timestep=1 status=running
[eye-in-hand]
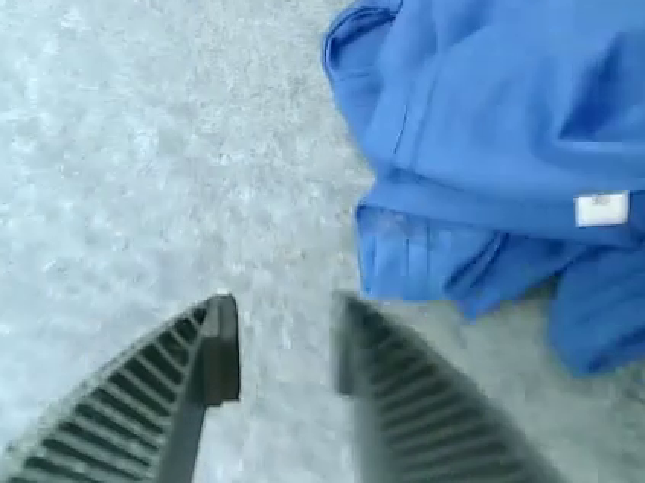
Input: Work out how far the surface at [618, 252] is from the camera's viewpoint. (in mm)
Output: 202
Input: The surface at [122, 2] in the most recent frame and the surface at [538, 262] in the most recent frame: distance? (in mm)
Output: 176
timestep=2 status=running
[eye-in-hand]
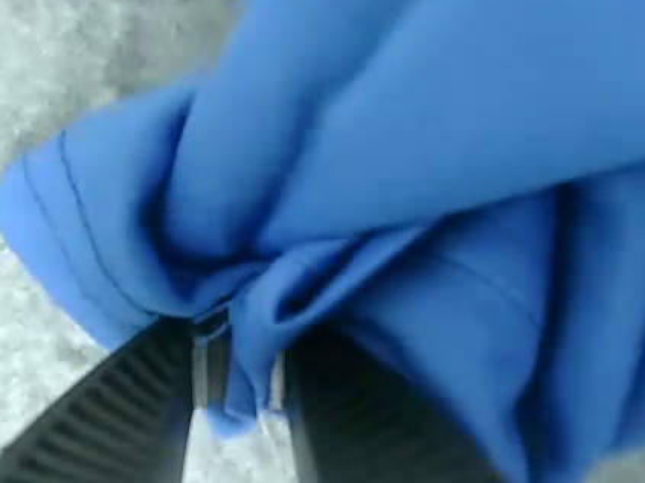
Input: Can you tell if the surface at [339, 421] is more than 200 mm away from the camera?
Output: Nope
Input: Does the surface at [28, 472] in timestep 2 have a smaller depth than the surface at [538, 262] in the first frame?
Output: Yep
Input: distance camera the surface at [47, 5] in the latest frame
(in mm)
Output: 105
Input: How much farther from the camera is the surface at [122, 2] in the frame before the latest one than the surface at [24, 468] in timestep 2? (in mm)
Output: 167
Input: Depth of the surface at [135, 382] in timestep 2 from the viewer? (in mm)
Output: 103
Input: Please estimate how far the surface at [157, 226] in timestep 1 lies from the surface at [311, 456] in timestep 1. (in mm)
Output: 87
